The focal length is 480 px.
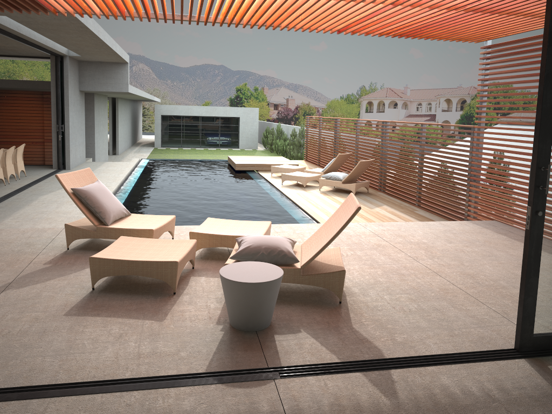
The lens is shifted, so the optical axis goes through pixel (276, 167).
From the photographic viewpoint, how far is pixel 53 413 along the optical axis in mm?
2410

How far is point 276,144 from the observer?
1092 inches

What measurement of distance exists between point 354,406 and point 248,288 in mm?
1068

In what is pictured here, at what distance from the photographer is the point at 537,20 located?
19.1 ft

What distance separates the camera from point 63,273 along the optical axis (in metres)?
4.48

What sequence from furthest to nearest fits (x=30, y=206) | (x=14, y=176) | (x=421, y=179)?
(x=14, y=176) → (x=421, y=179) → (x=30, y=206)

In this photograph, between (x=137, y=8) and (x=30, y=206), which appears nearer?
(x=137, y=8)

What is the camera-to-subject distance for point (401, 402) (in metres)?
2.60

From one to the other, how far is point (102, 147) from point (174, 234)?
14.8 meters

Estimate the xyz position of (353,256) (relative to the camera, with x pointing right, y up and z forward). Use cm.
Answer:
(86, -100, 528)

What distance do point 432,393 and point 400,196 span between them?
8.13m

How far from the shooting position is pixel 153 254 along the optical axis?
14.0 feet

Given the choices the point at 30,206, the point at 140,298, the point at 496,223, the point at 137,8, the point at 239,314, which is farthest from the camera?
the point at 30,206

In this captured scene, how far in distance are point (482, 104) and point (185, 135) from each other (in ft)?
83.5

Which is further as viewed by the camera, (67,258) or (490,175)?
(490,175)

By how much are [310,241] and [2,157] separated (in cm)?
922

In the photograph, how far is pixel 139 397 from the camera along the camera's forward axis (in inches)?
101

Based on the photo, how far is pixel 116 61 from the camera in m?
14.7

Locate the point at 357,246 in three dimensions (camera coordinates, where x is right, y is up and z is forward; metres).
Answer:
(0.98, -0.95, 5.69)

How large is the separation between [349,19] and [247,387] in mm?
4789

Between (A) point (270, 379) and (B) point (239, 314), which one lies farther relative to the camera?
(B) point (239, 314)

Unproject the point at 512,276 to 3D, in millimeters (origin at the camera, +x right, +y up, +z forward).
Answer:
(2370, -1101, 4777)

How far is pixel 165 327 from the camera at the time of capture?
11.3 ft
